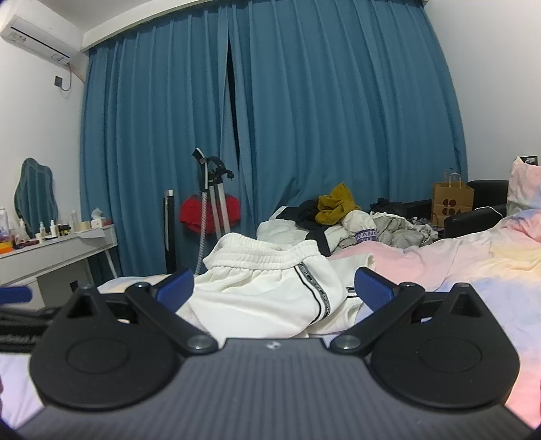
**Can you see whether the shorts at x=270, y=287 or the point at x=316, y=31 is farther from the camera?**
the point at x=316, y=31

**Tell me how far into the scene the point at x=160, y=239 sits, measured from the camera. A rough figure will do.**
6 ft

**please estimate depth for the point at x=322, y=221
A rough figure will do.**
4 ft

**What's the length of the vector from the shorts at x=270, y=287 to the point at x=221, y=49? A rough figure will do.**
6 ft

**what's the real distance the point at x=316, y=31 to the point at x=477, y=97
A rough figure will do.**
4 ft

